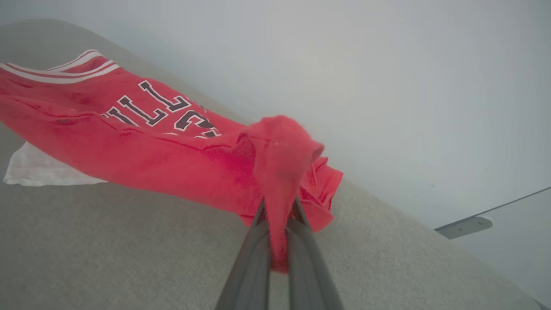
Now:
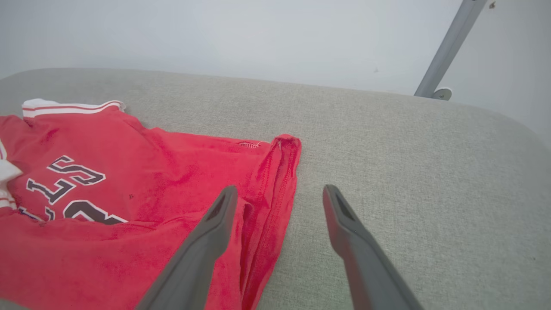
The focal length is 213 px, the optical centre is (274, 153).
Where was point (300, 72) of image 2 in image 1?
[340, 138]
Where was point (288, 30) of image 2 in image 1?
[347, 98]
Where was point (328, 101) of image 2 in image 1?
[365, 230]
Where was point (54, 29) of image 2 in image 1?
out of view
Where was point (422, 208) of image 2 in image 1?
out of view
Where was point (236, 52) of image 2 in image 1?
[278, 92]
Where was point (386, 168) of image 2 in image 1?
out of view
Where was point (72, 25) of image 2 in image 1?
out of view
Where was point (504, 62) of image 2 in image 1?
out of view
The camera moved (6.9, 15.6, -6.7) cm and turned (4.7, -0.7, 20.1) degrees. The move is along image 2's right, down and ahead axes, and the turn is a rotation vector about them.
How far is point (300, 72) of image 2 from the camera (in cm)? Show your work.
In image 1: (340, 138)
Lens distortion: small
With the camera's turn undone = (340, 138) rotated by (-4.7, 0.7, -20.1) degrees = (336, 133)
Disparity in y = 133 - 72 = 61 px
Pixels from centre = 133 - 153 = -20 px
Depth = (focal length * move down - pixels from centre * move ahead) / disparity = (213 * 15.6 - (-20) * (-6.7)) / 61 = (3322.8 - 134) / 61 = 3188.8 / 61 = 52.3 cm
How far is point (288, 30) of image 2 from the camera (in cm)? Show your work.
In image 1: (347, 98)
Lens distortion: small
With the camera's turn undone = (347, 98) rotated by (-4.7, 0.7, -20.1) degrees = (328, 94)
Disparity in y = 94 - 30 = 64 px
Pixels from centre = 94 - 153 = -59 px
Depth = (focal length * move down - pixels from centre * move ahead) / disparity = (213 * 15.6 - (-59) * (-6.7)) / 64 = (3322.8 - 395.3) / 64 = 2927.5 / 64 = 45.7 cm
